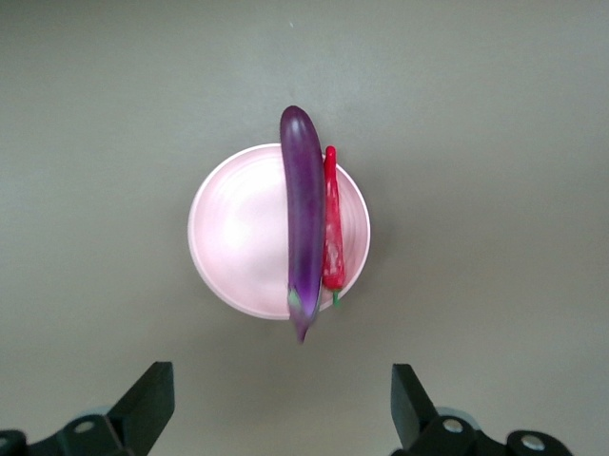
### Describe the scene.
A long purple eggplant and a red chili pepper lie side by side across a round pink plate on a plain greyish surface. Two dark gripper fingers reach in from the bottom corners of the view.

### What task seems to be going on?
Picking or placing vegetables on a plate.

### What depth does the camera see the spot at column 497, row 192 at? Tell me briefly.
That's 16.6 inches.

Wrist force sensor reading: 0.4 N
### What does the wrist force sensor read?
The wrist force sensor reads 0.4 N.

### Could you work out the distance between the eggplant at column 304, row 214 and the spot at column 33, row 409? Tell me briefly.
I get 17.6 inches.

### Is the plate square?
No, the plate is round.

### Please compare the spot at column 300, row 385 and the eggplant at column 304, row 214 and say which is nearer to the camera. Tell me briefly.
The eggplant at column 304, row 214, by the look of it.

